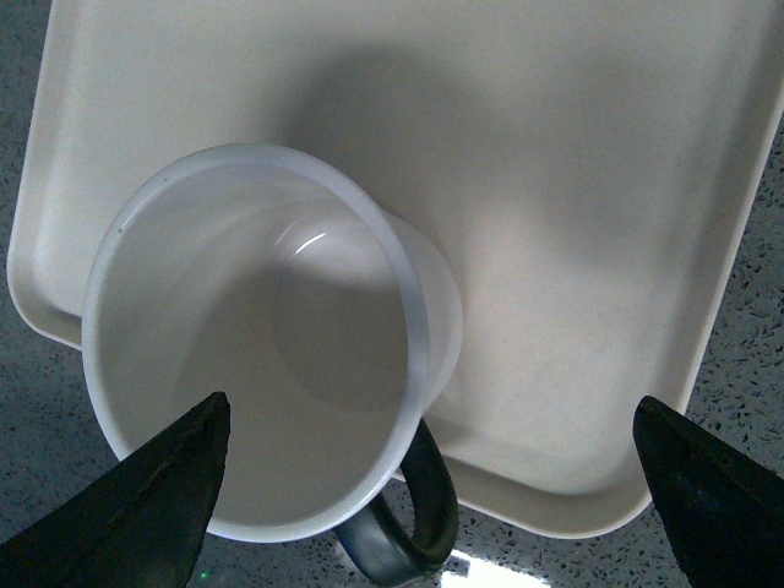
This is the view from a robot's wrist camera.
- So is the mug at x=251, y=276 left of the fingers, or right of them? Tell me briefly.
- The answer is left.
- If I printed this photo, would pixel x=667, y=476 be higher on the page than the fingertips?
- No.
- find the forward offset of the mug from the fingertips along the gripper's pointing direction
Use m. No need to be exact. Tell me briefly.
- 0.09 m along the approach axis.
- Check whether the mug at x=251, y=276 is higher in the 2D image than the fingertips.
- Yes.
